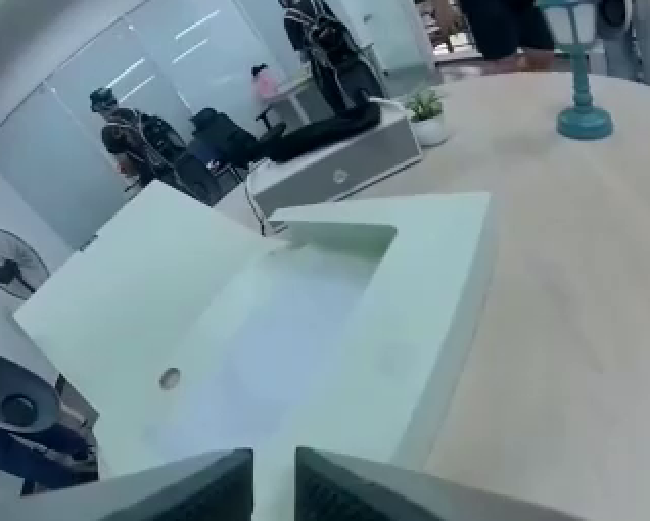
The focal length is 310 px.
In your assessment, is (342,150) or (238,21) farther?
(238,21)

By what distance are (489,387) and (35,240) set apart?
4039 millimetres

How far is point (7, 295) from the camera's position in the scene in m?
1.89

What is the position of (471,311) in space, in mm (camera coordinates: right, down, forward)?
(94, 31, 190)

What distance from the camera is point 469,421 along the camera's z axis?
0.532 ft

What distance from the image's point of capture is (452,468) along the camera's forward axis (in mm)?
145

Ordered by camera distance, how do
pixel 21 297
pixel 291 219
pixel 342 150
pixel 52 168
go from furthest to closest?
pixel 52 168
pixel 21 297
pixel 342 150
pixel 291 219

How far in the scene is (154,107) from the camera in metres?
2.91

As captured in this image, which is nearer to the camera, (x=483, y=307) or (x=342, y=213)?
(x=483, y=307)

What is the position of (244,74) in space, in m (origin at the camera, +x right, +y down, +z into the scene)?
(-0.845, -2.130, 3.193)

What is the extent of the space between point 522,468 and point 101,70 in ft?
13.19

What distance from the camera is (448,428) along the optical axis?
6.44 inches

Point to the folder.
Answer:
(246, 305)

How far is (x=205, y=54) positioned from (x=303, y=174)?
354.1cm

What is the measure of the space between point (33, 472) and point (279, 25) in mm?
4469

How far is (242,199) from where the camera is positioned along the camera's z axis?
0.67 metres

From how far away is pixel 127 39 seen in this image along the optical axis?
8.304 feet

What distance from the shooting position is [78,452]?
3.883 ft
